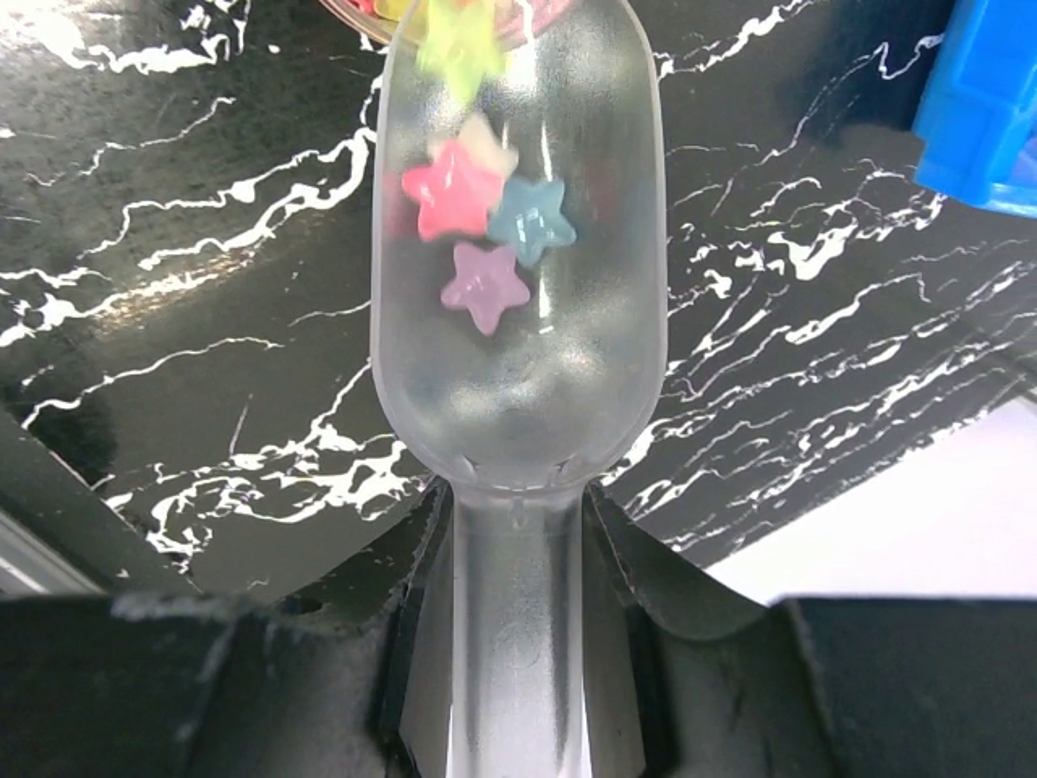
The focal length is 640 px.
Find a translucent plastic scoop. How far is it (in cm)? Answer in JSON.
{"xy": [520, 308], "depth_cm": 12.5}
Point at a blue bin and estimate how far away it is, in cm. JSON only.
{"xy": [977, 114], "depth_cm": 25.7}
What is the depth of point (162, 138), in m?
0.18
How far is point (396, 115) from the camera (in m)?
0.13
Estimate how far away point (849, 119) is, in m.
0.28
